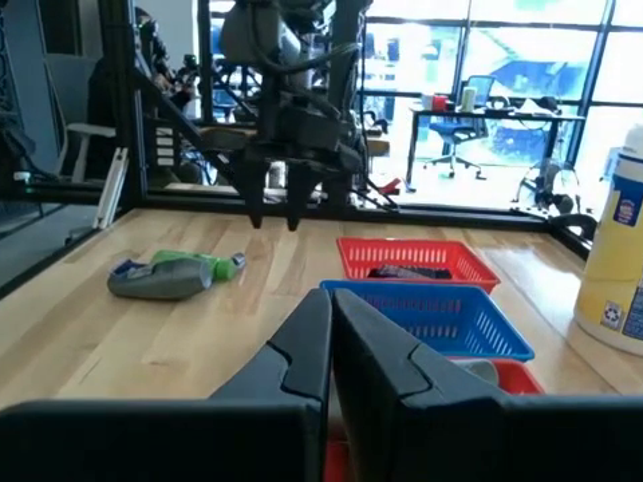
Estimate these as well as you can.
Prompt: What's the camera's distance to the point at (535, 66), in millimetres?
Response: Roughly 3687 millimetres

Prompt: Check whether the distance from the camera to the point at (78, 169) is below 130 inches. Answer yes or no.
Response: Yes

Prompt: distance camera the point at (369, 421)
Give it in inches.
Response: Roughly 3.0 inches

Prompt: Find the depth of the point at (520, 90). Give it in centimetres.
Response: Roughly 374.0 centimetres

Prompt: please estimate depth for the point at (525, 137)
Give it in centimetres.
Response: Roughly 378.6 centimetres

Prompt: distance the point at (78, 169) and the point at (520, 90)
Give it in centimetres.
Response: Roughly 343.7 centimetres

